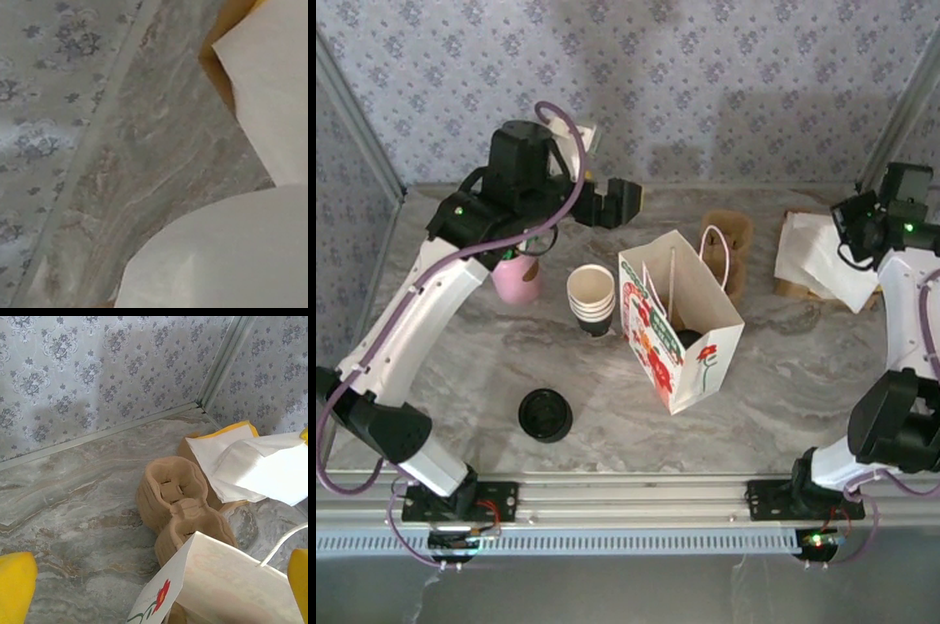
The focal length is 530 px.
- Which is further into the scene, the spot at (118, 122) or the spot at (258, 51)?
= spot at (118, 122)
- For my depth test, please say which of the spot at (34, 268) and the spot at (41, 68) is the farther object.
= spot at (34, 268)
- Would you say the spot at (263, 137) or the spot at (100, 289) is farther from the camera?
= spot at (100, 289)
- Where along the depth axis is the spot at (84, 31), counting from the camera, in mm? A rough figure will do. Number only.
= 491
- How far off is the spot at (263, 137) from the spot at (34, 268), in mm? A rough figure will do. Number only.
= 387
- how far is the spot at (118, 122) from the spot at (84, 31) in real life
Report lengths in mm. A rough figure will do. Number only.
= 88
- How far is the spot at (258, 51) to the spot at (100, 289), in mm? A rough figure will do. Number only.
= 295
